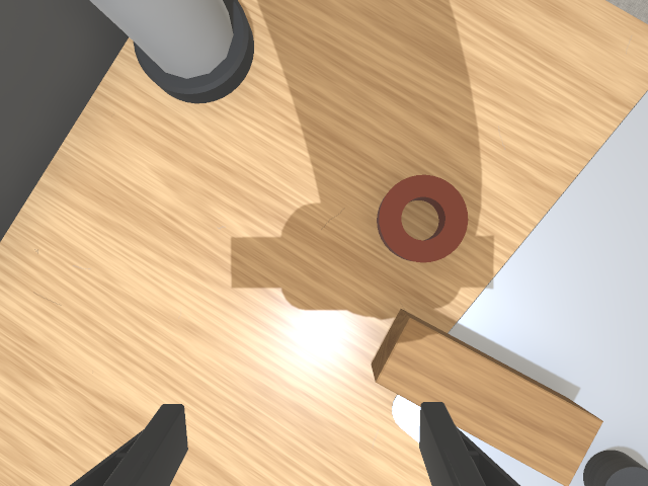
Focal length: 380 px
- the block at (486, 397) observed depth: 24.9 cm
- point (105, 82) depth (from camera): 31.1 cm
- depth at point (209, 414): 30.1 cm
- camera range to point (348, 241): 29.9 cm
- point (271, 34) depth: 30.5 cm
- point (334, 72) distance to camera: 30.2 cm
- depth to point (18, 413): 30.9 cm
